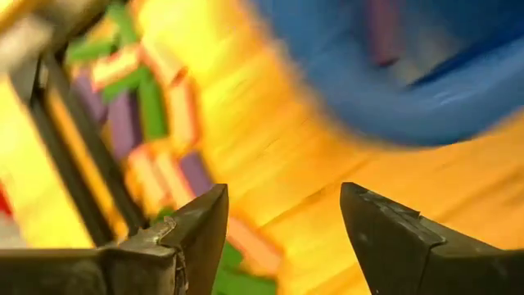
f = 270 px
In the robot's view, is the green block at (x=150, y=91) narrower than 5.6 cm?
yes

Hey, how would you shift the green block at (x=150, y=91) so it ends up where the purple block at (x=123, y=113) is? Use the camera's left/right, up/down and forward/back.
3.7 cm to the left, 2.8 cm down and 0.4 cm forward

